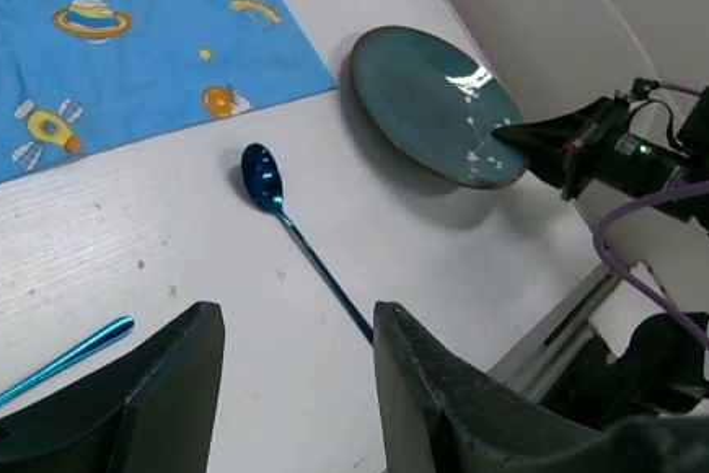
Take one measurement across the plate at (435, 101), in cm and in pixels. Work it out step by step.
Actual size ≈ 21.3 cm
Opposite edges: (353, 49), (526, 164)
Size in the image = √((526 − 353)² + (164 − 49)²) = 208 px
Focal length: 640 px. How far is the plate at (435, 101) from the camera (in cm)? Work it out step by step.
Depth = focal length × actual size / size in the image = 640 × 21.3 / 208 = 65.5 cm
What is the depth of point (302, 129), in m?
0.56
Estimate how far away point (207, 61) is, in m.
0.53
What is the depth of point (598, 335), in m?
0.70
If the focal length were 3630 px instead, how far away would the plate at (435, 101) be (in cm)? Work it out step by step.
Depth = focal length × actual size / size in the image = 3630 × 21.3 / 208 = 371.7 cm
